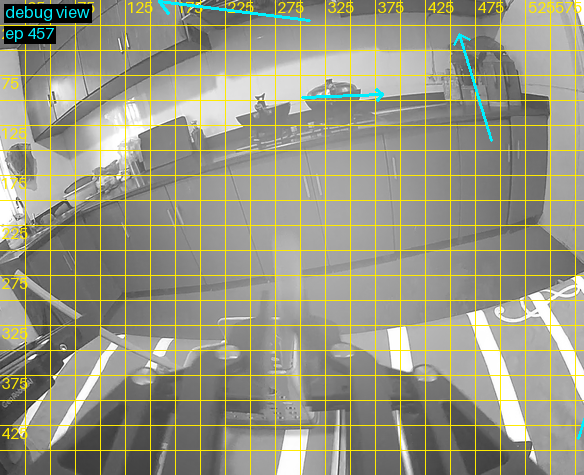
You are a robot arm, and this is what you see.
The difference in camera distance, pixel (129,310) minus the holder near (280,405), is 4.6 feet.
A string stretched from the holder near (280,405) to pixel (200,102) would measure 6.1 feet.
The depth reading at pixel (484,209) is 4.2 feet.
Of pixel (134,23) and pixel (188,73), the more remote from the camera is pixel (188,73).
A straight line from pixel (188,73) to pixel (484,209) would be 6.8 feet long.
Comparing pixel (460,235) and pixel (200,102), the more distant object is pixel (200,102).
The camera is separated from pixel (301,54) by 4.8 feet.
